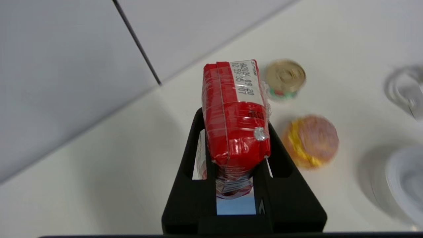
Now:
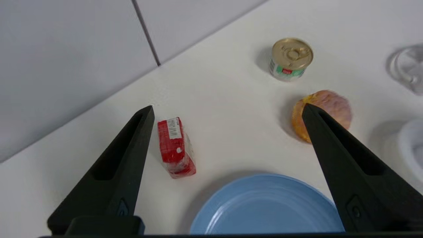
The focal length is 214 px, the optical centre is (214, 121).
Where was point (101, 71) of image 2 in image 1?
[104, 92]
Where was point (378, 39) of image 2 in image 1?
[378, 59]
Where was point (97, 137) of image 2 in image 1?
[99, 153]
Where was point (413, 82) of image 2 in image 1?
[411, 106]
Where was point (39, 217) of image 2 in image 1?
[44, 226]
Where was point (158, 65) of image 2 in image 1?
[159, 84]
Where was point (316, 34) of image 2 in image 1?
[314, 54]
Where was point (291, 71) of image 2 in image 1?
[283, 93]
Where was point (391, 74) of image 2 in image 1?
[390, 97]
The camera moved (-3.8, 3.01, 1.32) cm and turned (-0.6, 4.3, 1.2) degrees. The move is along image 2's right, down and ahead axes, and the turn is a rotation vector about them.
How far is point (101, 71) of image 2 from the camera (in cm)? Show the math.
Match in image 1: (104, 92)
Lens distortion: small
Corrected for the turn = (104, 92) rotated by (0.6, -4.3, -1.2) degrees = (82, 91)
Shift in y = 91 - 71 = 20 px
Pixels from centre = 91 - 121 = -30 px
Depth = (focal length * move down - pixels from centre * move ahead) / shift = (214 * 3.01 - (-30) * 1.32) / 20 = (644.14 - (-39.6)) / 20 = 683.74 / 20 = 34.2 cm
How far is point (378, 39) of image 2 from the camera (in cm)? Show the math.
Match in image 1: (378, 59)
Lens distortion: small
Corrected for the turn = (378, 59) rotated by (0.6, -4.3, -1.2) degrees = (353, 57)
Shift in x = 353 - 378 = -25 px
Pixels from centre = 353 - 214 = 139 px
Depth = (focal length * move right - pixels from centre * move ahead) / shift = (214 * (-3.8) - 139 * 1.32) / (-25) = (-813.2 - 183.48) / (-25) = -996.68 / (-25) = 39.9 cm
